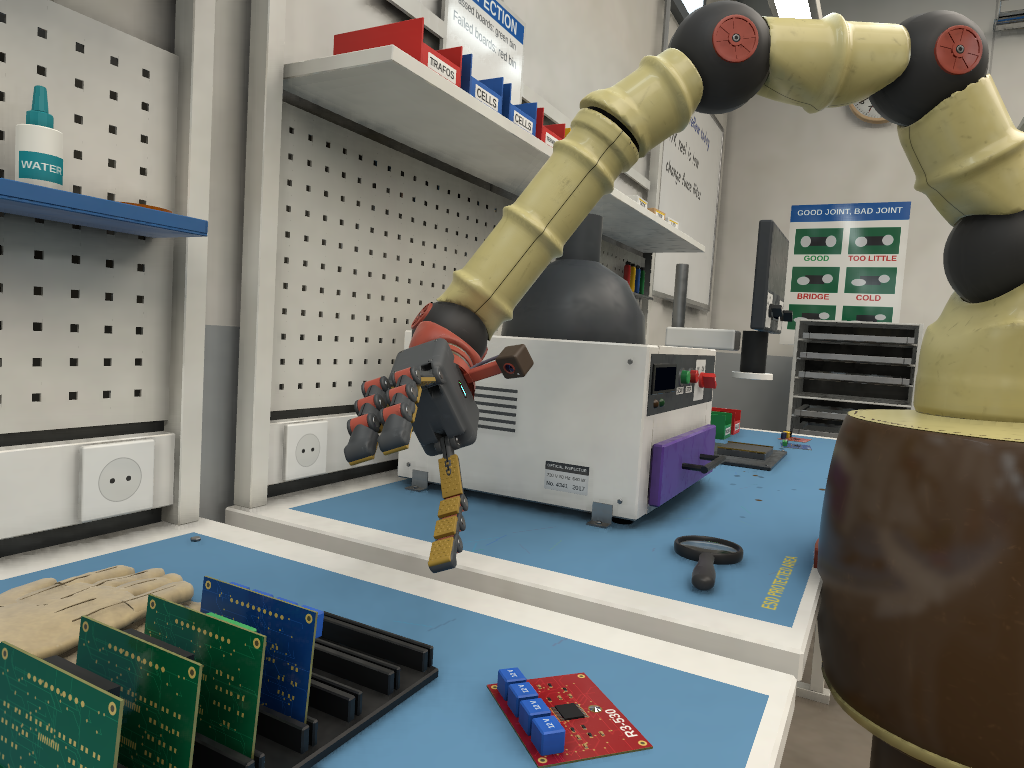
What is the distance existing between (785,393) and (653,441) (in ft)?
8.749

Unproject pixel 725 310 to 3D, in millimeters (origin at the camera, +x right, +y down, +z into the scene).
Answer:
(1099, -378, 3534)

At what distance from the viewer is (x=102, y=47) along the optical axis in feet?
2.446

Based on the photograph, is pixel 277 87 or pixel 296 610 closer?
pixel 296 610

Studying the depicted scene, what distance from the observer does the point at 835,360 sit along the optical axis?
9.188 feet

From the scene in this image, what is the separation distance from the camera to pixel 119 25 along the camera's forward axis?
0.784 m

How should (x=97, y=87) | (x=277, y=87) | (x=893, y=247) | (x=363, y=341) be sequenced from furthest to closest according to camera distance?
(x=893, y=247), (x=363, y=341), (x=277, y=87), (x=97, y=87)

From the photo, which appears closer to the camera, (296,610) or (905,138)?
(296,610)

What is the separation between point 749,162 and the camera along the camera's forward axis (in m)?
3.457

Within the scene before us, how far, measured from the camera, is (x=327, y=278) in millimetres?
1074

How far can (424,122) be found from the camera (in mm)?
1090

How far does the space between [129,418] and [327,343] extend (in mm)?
337

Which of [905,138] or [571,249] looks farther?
[571,249]

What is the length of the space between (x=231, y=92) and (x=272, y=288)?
26.5 centimetres

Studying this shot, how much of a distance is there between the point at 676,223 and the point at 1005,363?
61.34 inches

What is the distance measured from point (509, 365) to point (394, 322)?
69.0cm

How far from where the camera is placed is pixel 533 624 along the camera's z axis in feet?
2.045

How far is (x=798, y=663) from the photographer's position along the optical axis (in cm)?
60.3

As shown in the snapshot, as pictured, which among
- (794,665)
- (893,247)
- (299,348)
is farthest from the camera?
(893,247)

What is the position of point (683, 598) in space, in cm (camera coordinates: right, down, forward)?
(17.8, 22.2, 71.1)

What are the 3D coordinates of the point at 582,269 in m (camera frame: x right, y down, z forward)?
(0.119, -0.193, 1.157)

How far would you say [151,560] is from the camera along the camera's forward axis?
725 millimetres

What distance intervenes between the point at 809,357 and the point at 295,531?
2.465 metres
